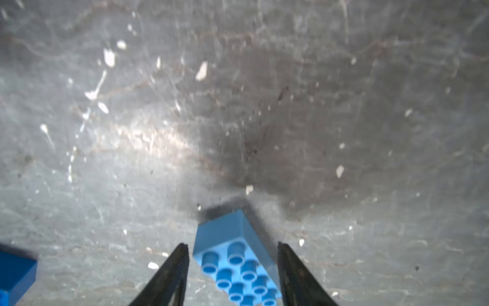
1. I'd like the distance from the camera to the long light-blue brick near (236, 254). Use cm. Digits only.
8.9
